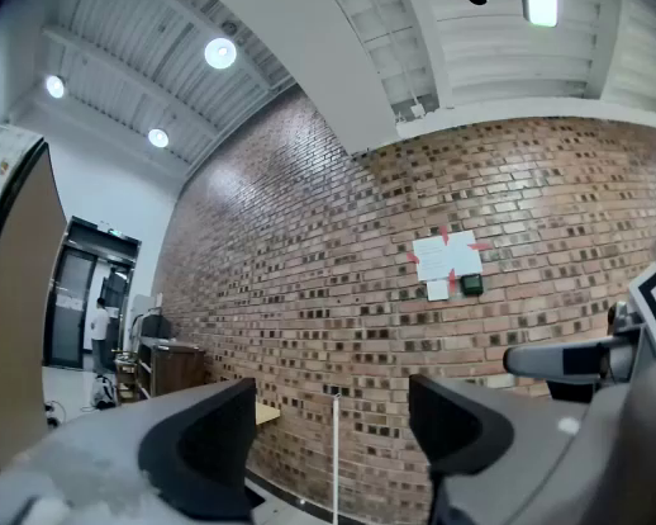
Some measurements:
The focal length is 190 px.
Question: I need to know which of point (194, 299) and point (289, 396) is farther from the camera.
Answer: Probably point (194, 299).

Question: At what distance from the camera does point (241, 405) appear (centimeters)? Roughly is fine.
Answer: It's roughly 6 cm from the lens.

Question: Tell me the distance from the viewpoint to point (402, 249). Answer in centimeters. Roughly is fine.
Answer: I'd say 95 cm.

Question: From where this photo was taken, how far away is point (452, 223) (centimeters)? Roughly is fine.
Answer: I'd say 85 cm.

